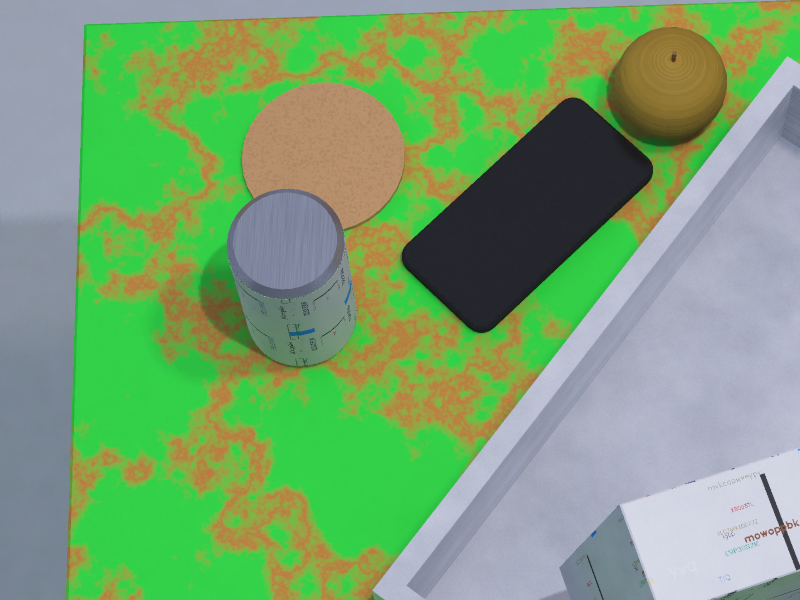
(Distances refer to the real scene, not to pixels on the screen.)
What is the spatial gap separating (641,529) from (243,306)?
0.334 meters

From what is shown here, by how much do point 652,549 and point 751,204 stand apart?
0.373 meters

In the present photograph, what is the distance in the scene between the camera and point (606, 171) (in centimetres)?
151.1

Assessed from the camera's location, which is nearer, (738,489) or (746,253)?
(738,489)

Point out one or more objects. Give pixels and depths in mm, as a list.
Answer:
- coaster (327, 149): 1528 mm
- phone (527, 214): 1503 mm

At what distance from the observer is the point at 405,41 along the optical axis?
1.557m

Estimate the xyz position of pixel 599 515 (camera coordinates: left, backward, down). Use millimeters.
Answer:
(-115, -1440, 125)

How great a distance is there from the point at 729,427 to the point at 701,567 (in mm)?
275

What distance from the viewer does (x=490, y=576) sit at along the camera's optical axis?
1.430 m

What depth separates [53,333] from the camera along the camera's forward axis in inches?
98.59

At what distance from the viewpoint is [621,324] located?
1440mm

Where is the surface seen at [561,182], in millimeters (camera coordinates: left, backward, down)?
(-98, -1509, -71)

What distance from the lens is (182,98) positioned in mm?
1549

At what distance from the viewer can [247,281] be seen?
137.5cm

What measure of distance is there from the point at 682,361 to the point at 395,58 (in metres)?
0.265

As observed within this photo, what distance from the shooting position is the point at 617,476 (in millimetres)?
1448

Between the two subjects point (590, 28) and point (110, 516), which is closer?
point (110, 516)

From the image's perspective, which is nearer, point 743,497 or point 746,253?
point 743,497
